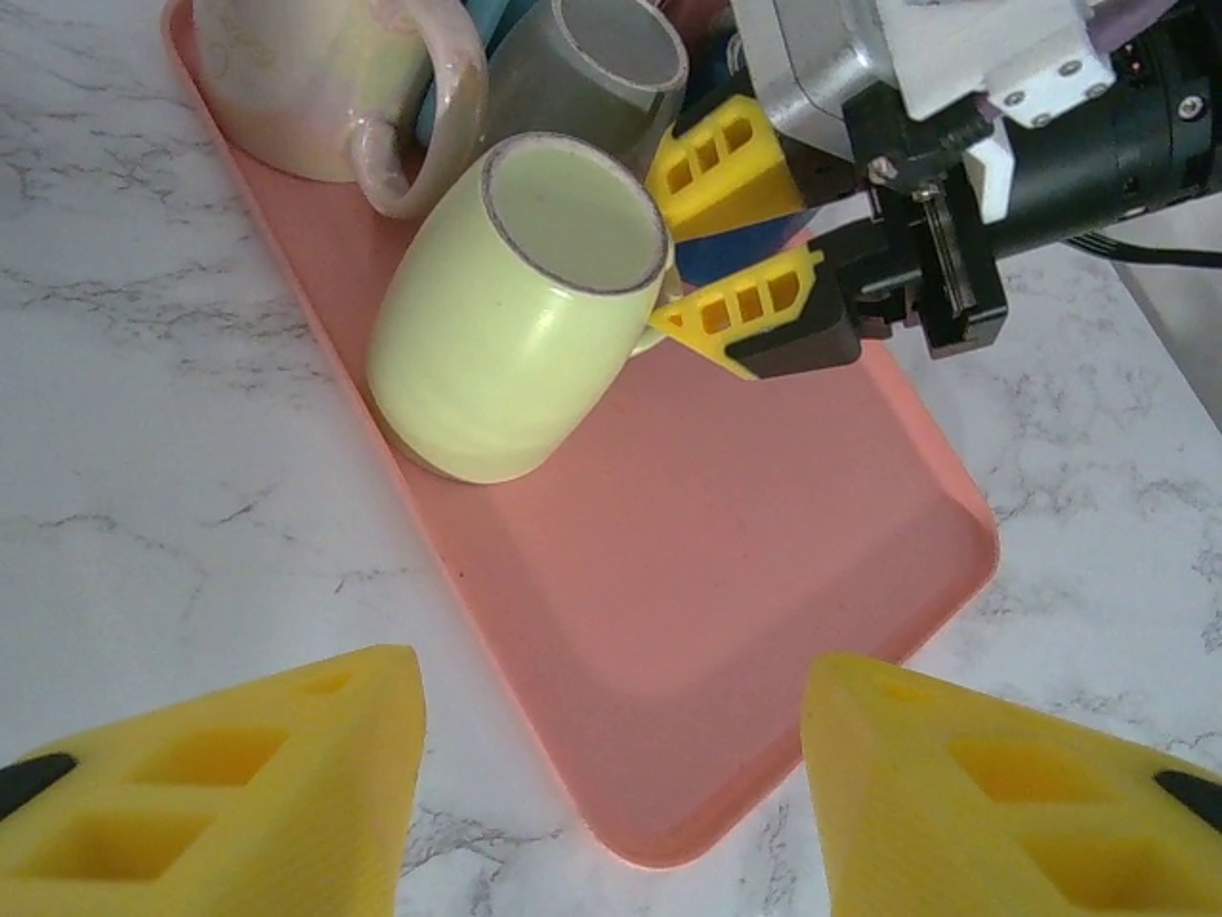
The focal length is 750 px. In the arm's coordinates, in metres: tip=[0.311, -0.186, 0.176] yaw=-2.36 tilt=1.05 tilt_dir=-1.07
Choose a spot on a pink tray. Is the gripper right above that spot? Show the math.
Pink tray: pixel (728, 530)
Where the gripper would land: (381, 767)
Gap right in the image: about 0.130 m
Gap up in the image: about 0.100 m
Image right, in the arm's axes = (cos(yaw), sin(yaw)) = (cos(-2.36), sin(-2.36)) = (-0.710, -0.704)
Image up, in the arm's axes = (-sin(yaw), cos(yaw)) = (0.704, -0.710)
Move = gap right * image right + gap up * image up = 0.130 * (-0.710, -0.704) + 0.100 * (0.704, -0.710) = (-0.022, -0.163) m
New position = tip + move = (0.311, -0.186) + (-0.022, -0.163) = (0.289, -0.349) m
Distance to move = sqrt((-0.022)^2 + (-0.163)^2) = 0.164 m
Lined up (within 0.02 m)? 0.164 >= 0.02, so no
